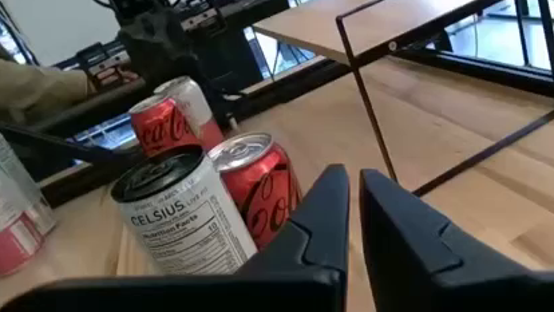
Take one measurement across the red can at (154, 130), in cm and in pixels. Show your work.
True size ≈ 6.3 cm
Opposite edges: (138, 139), (183, 116)
Apparent size = √((183 − 138)² + (139 − 116)²) = 51 px
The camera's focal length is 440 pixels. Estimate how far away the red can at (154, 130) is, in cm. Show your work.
Distance = focal length × true size / apparent size = 440 × 6.3 / 51 = 54.4 cm
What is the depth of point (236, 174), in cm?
29.0
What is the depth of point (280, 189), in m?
0.305
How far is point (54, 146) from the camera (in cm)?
66.4
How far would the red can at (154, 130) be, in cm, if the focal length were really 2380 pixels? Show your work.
Distance = focal length × true size / apparent size = 2380 × 6.3 / 51 = 294.0 cm
